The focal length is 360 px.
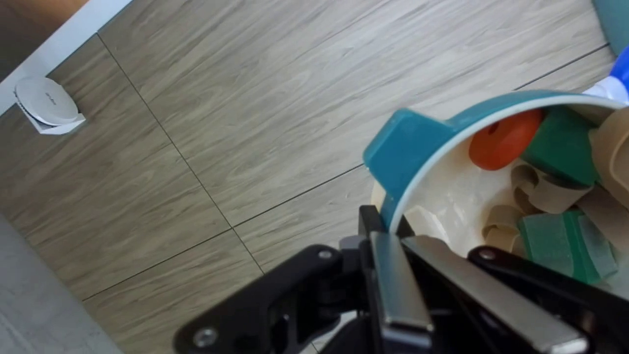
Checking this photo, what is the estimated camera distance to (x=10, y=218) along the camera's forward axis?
2.01 meters

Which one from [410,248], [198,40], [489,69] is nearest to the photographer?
[410,248]

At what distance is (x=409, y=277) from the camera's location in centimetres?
9.6

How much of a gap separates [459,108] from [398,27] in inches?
15.11

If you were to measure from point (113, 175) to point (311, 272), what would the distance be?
194.7cm

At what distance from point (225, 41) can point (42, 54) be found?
88.9cm

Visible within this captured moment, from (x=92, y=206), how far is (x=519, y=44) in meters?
2.06

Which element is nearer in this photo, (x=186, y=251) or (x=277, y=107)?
(x=277, y=107)

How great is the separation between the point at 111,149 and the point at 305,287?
6.293 ft

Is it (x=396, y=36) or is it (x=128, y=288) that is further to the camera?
(x=128, y=288)

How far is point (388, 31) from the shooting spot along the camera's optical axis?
135.1cm

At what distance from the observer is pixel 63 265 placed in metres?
2.04

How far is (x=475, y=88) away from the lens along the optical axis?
135.8 centimetres

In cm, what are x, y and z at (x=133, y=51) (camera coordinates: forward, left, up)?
(156.0, 77.6, 53.9)

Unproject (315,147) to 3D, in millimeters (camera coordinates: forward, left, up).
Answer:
(1538, -7, 127)

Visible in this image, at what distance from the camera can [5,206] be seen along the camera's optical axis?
199.0cm

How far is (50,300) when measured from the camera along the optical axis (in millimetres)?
2015

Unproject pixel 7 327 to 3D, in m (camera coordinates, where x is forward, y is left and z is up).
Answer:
(1.825, 1.547, -0.756)

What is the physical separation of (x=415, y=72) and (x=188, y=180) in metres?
1.11

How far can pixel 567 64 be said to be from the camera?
4.198 ft

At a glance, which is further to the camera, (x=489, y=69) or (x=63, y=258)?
(x=63, y=258)

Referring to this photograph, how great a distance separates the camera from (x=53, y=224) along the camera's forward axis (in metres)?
1.96

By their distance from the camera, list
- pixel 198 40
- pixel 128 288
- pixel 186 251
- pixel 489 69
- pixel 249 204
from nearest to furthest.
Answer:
pixel 489 69 < pixel 198 40 < pixel 249 204 < pixel 186 251 < pixel 128 288
